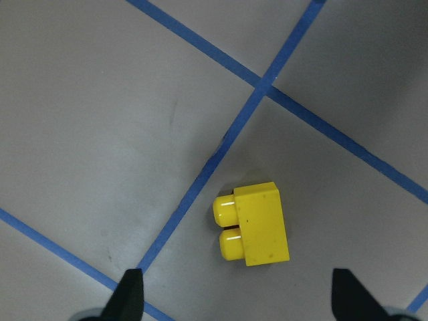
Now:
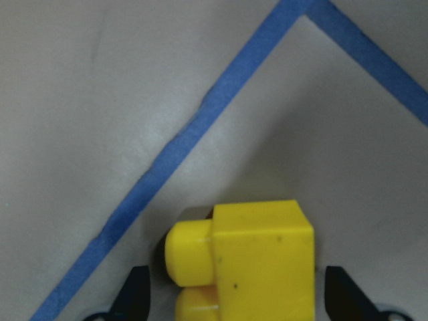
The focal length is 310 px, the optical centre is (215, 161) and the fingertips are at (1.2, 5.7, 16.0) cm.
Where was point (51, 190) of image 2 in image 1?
[152, 189]
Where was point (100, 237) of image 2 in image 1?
[177, 211]
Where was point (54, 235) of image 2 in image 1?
[153, 212]
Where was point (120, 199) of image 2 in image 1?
[186, 190]
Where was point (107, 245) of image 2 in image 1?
[181, 215]
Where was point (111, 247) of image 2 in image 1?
[183, 216]
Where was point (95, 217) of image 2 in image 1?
[174, 200]
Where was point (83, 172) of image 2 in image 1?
[167, 178]
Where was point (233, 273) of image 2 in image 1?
[245, 214]
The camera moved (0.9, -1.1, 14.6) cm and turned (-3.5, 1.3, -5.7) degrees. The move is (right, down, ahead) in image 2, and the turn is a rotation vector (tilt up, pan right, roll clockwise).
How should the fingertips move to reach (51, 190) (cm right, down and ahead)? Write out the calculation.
Same point in image 1: (152, 189)
Lens distortion: small
Corrected for the turn = (152, 189) rotated by (3.5, -1.3, 5.7) degrees = (143, 163)
Disparity in x = 143 - 51 = 92 px
Pixels from centre = 143 - 215 = -72 px
Depth = (focal length * move right - pixels from centre * move ahead) / disparity = (310 * 0.9 - (-72) * 14.6) / 92 = (279 - (-1051.2)) / 92 = 1330.2 / 92 = 14.5 cm
Right of the camera = (x - centre x) * depth / focal length = (51 - 215) * 14.5 / 310 = -7.7 cm
Down from the camera = (y - centre y) * depth / focal length = (190 - 161) * 14.5 / 310 = 1.4 cm
From the fingertips = (right, down, depth) - fingertips = (-7.7, 1.4, 14.5) - (1.2, 5.7, 16.0) = (-8.9, -4.3, -1.5) cm
Is that point where the fingertips would close? no
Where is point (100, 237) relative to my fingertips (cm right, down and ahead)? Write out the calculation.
Same point in image 1: (177, 211)
Lens distortion: small
Corrected for the turn = (177, 211) rotated by (3.5, -1.3, 5.7) degrees = (166, 188)
Disparity in x = 166 - 100 = 66 px
Pixels from centre = 166 - 215 = -49 px
Depth = (focal length * move right - pixels from centre * move ahead) / disparity = (310 * 0.9 - (-49) * 14.6) / 66 = (279 - (-715.4)) / 66 = 994.4 / 66 = 15.1 cm
Right of the camera = (x - centre x) * depth / focal length = (100 - 215) * 15.1 / 310 = -5.6 cm
Down from the camera = (y - centre y) * depth / focal length = (237 - 161) * 15.1 / 310 = 3.7 cm
From the fingertips = (right, down, depth) - fingertips = (-5.6, 3.7, 15.1) - (1.2, 5.7, 16.0) = (-6.8, -2.0, -0.9) cm
Is that point where the fingertips would close? no
